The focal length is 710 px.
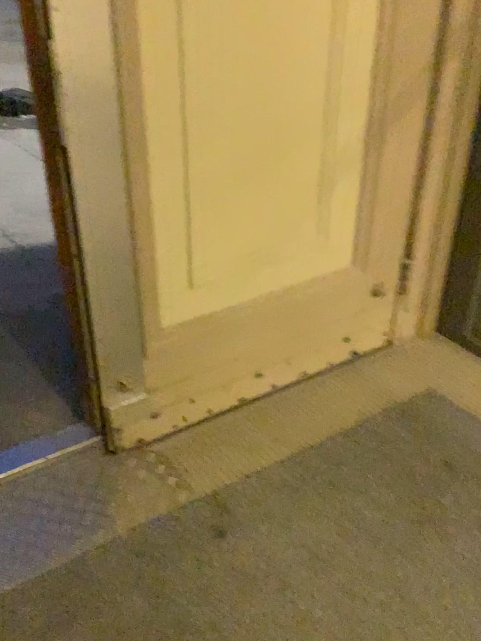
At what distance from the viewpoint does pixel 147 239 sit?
1.82 meters

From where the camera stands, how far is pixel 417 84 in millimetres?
2122

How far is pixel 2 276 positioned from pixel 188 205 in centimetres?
143

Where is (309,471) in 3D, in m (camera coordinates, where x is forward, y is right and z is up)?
(2.03, 0.20, -0.43)

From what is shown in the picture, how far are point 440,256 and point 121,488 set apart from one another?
1.36 metres

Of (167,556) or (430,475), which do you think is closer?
(167,556)

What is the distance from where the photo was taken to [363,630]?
5.26 ft

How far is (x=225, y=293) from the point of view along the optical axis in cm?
206

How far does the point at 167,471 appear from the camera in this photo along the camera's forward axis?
2.02 meters

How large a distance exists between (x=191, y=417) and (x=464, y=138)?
1.22 m

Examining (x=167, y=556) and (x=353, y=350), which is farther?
(x=353, y=350)

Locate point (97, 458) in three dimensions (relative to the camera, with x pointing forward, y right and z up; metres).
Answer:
(2.04, -0.41, -0.40)

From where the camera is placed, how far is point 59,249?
5.72ft

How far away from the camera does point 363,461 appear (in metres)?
2.07

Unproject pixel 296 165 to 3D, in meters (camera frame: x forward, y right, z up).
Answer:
(2.01, 0.15, 0.43)

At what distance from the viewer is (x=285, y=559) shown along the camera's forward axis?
1766 millimetres

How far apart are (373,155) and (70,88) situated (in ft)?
3.23

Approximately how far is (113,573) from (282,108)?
1257mm

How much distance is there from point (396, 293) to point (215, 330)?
76 cm

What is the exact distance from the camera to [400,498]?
6.38 feet

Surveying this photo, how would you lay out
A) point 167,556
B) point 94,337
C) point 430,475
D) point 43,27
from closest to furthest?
1. point 43,27
2. point 167,556
3. point 94,337
4. point 430,475

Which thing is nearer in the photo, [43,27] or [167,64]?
[43,27]

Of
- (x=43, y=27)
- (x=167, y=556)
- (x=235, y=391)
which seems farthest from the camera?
(x=235, y=391)
